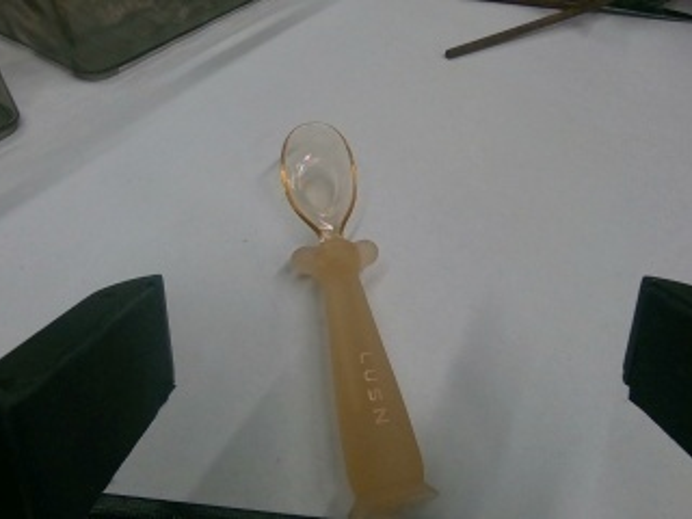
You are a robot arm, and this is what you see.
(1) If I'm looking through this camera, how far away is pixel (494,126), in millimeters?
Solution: 224 mm
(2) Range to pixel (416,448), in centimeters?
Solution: 10.9 cm
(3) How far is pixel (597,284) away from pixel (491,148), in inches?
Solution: 3.1 in
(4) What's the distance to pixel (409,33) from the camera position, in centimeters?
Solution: 27.0 cm
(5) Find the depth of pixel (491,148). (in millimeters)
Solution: 212 mm
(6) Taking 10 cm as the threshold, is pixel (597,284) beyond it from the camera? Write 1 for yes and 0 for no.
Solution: 1
